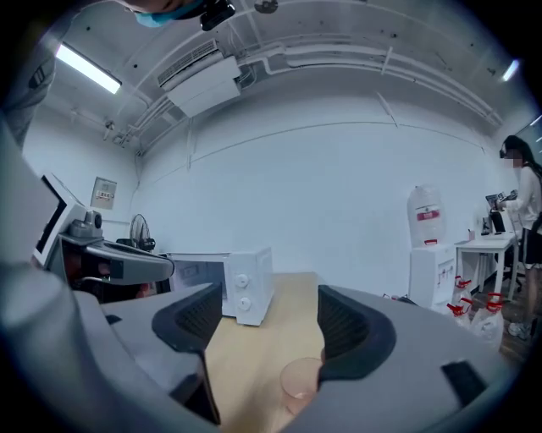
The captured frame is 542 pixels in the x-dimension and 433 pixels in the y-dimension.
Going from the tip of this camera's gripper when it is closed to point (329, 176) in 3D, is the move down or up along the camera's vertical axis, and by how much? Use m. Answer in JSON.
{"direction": "up", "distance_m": 0.433}

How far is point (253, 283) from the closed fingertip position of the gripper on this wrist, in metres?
0.290

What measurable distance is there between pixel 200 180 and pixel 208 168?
6.77 inches

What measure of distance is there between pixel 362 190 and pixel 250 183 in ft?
3.302

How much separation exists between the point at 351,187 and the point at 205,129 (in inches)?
78.32

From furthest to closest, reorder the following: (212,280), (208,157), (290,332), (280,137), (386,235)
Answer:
(208,157) → (280,137) → (386,235) → (212,280) → (290,332)

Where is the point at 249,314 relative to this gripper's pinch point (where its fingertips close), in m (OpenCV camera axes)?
(-0.059, 0.239, 0.239)

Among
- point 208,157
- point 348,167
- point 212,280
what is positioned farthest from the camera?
point 208,157

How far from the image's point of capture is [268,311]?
447 mm

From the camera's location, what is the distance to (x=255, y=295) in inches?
13.94

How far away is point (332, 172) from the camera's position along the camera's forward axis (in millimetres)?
1003

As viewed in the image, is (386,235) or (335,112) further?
(335,112)

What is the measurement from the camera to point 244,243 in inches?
44.51

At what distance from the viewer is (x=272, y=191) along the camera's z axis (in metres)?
1.120

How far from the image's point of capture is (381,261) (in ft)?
2.672

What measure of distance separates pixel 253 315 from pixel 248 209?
0.920 metres

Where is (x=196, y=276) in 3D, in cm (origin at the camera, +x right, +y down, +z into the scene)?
(-41.2, 31.6, 62.7)

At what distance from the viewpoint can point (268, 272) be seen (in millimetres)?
527

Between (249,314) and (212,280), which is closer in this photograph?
(249,314)

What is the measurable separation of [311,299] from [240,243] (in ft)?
2.570

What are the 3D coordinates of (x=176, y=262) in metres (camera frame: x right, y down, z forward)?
(-0.427, 0.191, 0.491)

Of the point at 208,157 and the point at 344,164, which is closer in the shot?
the point at 344,164

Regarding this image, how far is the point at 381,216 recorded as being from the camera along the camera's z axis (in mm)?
858

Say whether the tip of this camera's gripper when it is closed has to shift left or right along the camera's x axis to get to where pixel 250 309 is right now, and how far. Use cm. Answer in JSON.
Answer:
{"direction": "left", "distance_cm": 5.6}

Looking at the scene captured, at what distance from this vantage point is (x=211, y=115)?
4.992ft

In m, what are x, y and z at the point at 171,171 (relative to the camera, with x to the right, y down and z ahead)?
(-1.468, -0.735, 1.555)

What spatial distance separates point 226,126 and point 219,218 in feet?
3.985
